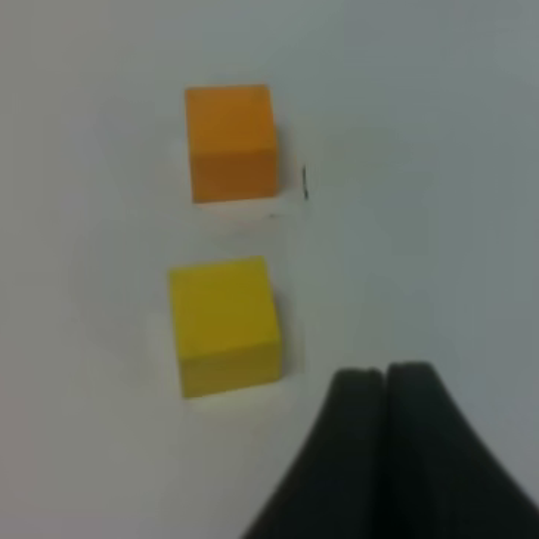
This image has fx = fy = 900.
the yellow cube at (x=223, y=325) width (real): 0.041 metres
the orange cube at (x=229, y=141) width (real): 0.040 metres
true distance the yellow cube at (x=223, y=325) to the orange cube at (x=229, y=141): 0.095 metres
